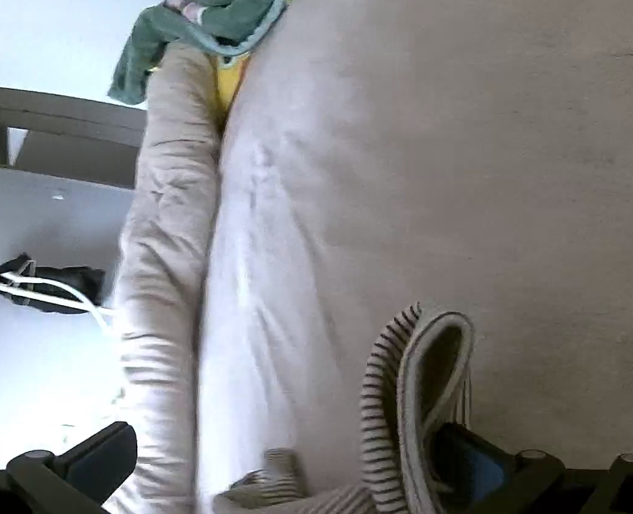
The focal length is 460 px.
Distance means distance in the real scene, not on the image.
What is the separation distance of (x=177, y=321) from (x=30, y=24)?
1.748m

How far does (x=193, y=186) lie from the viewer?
0.878 m

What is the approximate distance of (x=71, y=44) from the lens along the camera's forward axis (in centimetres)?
167.5

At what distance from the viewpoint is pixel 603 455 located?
130 mm

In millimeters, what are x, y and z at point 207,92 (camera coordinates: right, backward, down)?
(-233, -943, -371)

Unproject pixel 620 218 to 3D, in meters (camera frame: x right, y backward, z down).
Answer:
(0.120, -0.150, -0.019)

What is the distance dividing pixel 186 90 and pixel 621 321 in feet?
3.168

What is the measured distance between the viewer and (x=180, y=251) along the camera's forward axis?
2.632 ft

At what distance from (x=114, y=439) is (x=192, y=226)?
765 mm

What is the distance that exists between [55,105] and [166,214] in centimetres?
156.0

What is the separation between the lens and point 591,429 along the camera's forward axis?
13.9 centimetres

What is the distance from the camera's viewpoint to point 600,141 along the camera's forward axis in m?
0.165

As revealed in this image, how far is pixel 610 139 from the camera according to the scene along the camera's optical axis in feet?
0.525

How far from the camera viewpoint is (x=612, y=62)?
6.31 inches

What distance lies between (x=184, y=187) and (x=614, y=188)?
822mm

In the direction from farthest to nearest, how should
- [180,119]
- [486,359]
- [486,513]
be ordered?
[180,119] > [486,359] > [486,513]

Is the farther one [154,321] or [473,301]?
[154,321]

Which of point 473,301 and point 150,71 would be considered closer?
point 473,301

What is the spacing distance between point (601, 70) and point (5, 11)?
2.191 meters

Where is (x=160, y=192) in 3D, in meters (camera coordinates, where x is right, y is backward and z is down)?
(-0.313, -0.882, -0.137)

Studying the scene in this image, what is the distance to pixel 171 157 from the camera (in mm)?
898

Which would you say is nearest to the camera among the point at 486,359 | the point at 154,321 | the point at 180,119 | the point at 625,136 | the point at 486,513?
the point at 486,513

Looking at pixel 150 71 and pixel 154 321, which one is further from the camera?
pixel 150 71
